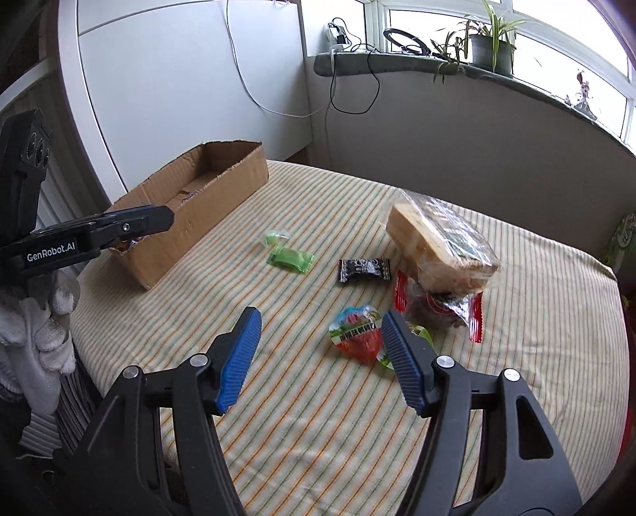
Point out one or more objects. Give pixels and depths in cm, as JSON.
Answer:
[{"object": "black packet", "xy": [364, 269], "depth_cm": 22.7}, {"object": "colourful jelly cup", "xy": [355, 335], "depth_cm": 17.6}, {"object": "green packet", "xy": [290, 257], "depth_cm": 25.6}, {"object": "box", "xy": [206, 206], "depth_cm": 27.7}, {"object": "red-edged bag", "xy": [437, 306], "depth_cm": 17.3}]

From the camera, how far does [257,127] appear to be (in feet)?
1.910

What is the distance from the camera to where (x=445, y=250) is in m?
0.175

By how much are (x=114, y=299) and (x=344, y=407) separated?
29.8 cm

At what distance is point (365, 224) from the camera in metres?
0.286

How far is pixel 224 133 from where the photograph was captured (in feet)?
1.641

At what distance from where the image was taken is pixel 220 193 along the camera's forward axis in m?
0.290

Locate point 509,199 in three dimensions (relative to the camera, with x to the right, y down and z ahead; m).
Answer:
(0.547, -0.147, 0.535)

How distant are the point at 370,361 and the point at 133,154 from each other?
491 mm

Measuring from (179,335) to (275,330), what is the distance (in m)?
0.096

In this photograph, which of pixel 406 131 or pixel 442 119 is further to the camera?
pixel 406 131

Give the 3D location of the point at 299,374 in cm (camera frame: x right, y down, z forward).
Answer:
(-1.5, 9.5, 17.0)

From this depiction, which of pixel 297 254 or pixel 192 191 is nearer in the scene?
pixel 297 254

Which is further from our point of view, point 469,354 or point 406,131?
point 406,131

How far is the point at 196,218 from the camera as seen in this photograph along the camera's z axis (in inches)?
10.57

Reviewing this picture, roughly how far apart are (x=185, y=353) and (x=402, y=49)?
1390 millimetres

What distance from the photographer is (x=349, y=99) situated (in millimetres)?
628

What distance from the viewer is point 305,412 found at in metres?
0.148
